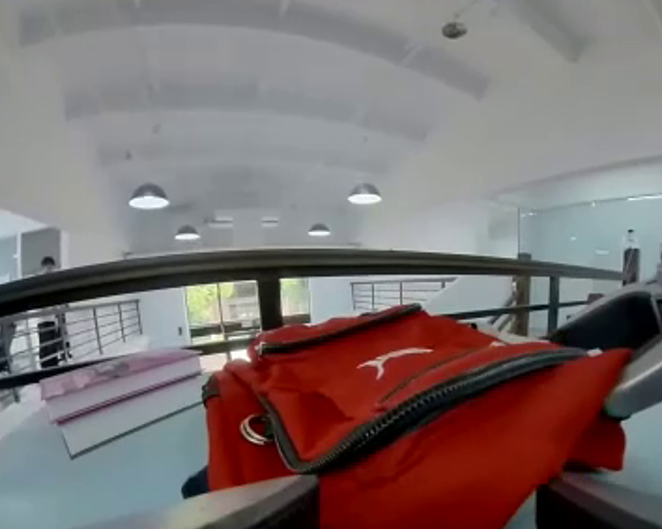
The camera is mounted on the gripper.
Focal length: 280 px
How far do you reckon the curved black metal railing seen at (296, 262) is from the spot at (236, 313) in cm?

815

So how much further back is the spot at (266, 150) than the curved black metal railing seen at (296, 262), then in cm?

476

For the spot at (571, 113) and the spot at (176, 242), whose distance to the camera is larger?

spot at (176, 242)

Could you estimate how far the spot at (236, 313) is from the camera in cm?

839

